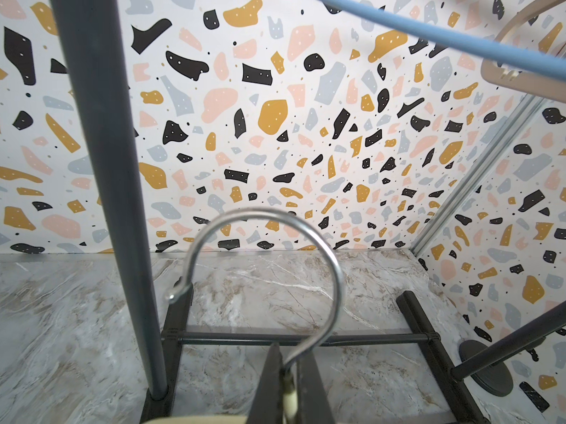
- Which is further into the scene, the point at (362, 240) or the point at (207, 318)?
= point at (362, 240)
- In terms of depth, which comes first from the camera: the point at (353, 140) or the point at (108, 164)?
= point at (108, 164)
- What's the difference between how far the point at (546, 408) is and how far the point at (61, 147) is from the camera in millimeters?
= 149
